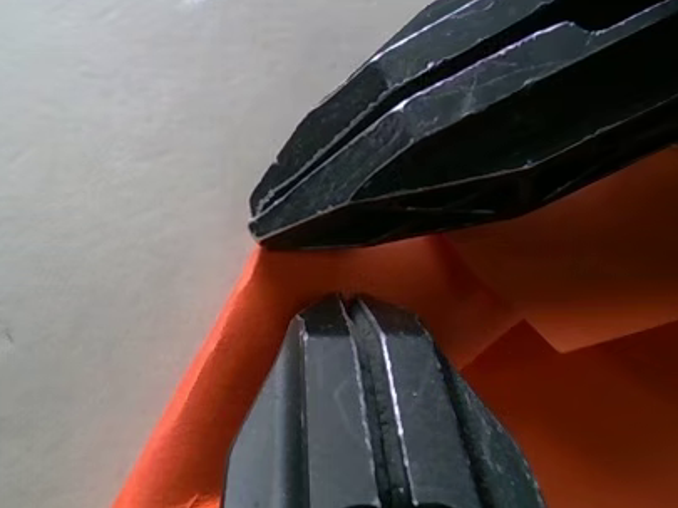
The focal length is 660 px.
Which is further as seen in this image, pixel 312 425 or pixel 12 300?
pixel 12 300

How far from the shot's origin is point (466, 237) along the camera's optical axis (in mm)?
115

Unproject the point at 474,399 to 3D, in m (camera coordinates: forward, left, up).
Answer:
(0.073, -0.015, -0.016)

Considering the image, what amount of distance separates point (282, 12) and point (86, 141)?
0.186 feet

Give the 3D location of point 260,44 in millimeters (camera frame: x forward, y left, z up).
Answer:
(142, 17, 45)

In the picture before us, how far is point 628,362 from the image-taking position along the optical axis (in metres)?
0.11

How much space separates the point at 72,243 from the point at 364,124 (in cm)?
5.2

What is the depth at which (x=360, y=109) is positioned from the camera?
94 millimetres

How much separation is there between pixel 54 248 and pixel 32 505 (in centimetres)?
4.1

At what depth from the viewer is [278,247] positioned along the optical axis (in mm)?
104

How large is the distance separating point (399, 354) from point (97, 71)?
9.1 centimetres

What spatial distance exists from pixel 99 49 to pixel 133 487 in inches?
3.56

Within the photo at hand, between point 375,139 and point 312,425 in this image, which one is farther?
point 375,139

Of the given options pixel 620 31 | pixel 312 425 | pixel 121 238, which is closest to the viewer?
pixel 312 425

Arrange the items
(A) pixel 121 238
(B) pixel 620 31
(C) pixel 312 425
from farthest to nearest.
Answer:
(A) pixel 121 238
(B) pixel 620 31
(C) pixel 312 425

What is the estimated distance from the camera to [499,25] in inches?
3.47

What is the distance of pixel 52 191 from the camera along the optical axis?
111 millimetres

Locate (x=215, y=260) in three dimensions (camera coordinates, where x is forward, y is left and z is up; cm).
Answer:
(11.0, 2.1, -0.1)

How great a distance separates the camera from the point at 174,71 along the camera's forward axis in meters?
0.13

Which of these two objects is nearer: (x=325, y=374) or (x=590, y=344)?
(x=325, y=374)

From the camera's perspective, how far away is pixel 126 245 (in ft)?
0.35

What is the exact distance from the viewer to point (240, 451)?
64 millimetres
